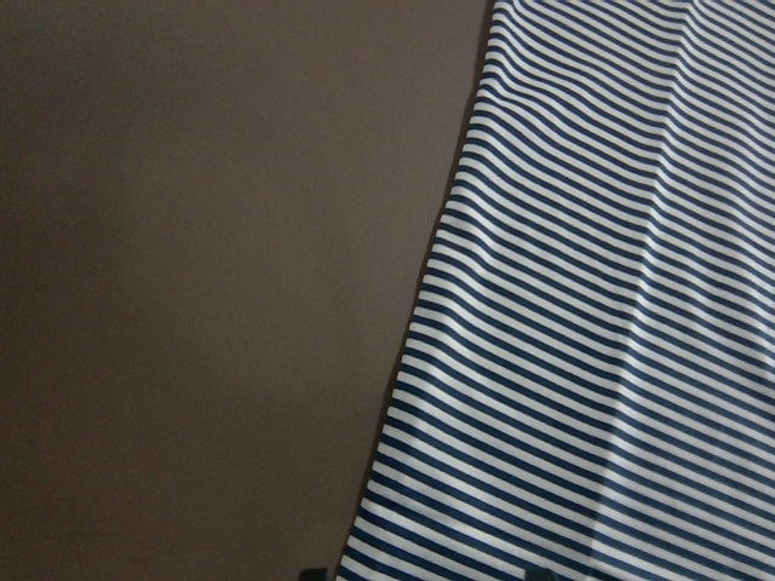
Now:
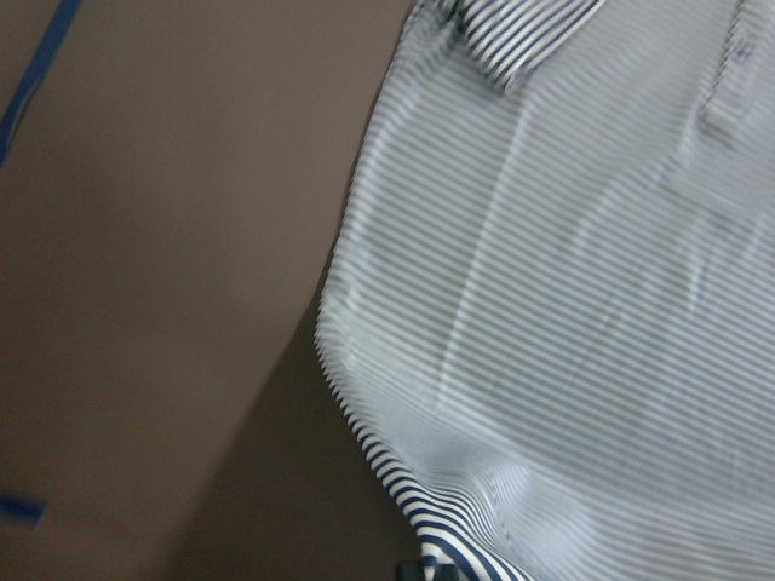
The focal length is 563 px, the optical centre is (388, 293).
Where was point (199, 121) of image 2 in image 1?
[165, 138]
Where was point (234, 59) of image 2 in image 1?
[220, 49]
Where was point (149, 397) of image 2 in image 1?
out of view
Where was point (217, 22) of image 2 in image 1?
out of view
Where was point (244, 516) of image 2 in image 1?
out of view
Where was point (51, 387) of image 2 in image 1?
out of view
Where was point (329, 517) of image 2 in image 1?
out of view
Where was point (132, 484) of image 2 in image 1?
out of view
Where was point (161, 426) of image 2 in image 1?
out of view
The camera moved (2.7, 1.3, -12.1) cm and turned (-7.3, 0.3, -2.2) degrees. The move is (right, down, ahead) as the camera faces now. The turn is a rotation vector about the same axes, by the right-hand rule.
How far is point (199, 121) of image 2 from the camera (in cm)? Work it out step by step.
Match in image 1: (165, 138)
Lens distortion: small
Corrected for the turn = (165, 138) rotated by (7.3, -0.3, 2.2) degrees = (159, 48)
Parallax in y = 48 − 121 = -73 px
Pixels from centre = 48 − 293 = -245 px
Depth = (focal length × move down − pixels from centre × move ahead) ÷ parallax = (563 × 1.3 − (-245) × (-12.1)) ÷ (-73) = (731.9 − 2964.5) ÷ (-73) = -2232.6 ÷ (-73) = 30.6 cm
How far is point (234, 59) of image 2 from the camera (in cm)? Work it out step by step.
Match in image 1: (220, 49)
Lens distortion: small
Corrected for the turn = (220, 49) rotated by (7.3, -0.3, 2.2) degrees = (217, -49)
Parallax in y = -49 − 59 = -108 px
Pixels from centre = -49 − 293 = -342 px
Depth = (focal length × move down − pixels from centre × move ahead) ÷ parallax = (563 × 1.3 − (-342) × (-12.1)) ÷ (-108) = (731.9 − 4138.2) ÷ (-108) = -3406.3 ÷ (-108) = 31.5 cm
